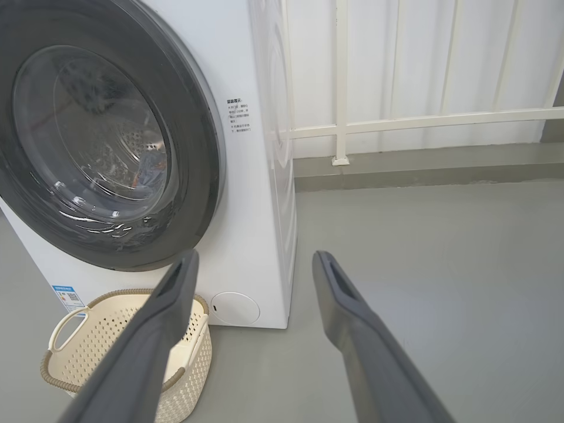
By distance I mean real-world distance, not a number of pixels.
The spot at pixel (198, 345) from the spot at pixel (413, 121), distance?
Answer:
Roughly 116.3 centimetres
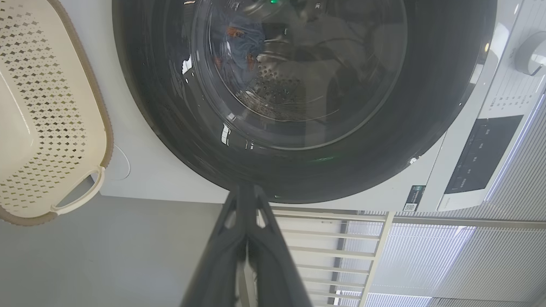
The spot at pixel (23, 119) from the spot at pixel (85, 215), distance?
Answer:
Roughly 23.7 centimetres
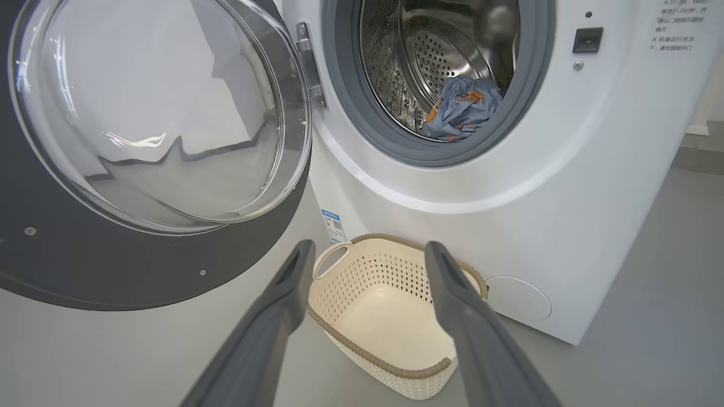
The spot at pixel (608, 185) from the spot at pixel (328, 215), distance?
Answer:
Roughly 54.2 centimetres
